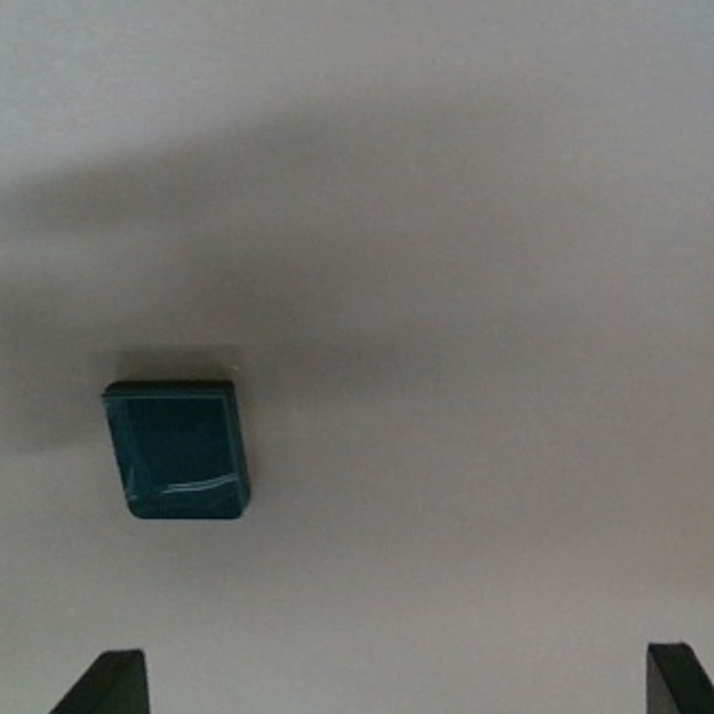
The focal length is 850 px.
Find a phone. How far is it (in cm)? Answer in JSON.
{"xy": [176, 450], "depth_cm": 47.4}
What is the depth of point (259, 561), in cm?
52.1
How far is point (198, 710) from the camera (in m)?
0.575
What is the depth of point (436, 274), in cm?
43.9
